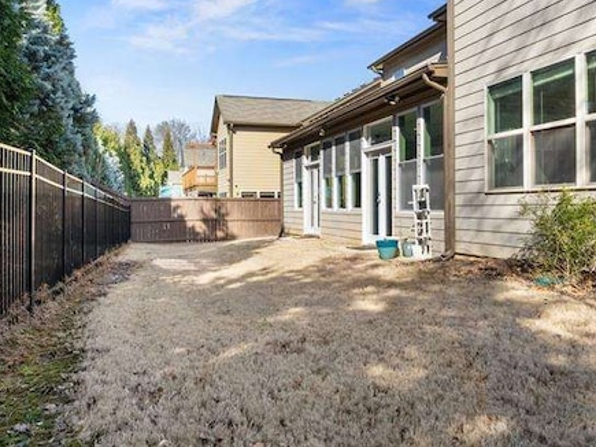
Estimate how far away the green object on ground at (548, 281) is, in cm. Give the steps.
Opposite edges: (533, 280), (563, 282)
Physical size ~ 31.8 cm
Size in pixels = sqrt((563 - 533)**2 + (282 - 280)**2) = 30 px
Focal length ~ 510 px
Distance = focal length * physical size / size in pixels = 510 * 31.8 / 30 = 540.6 cm
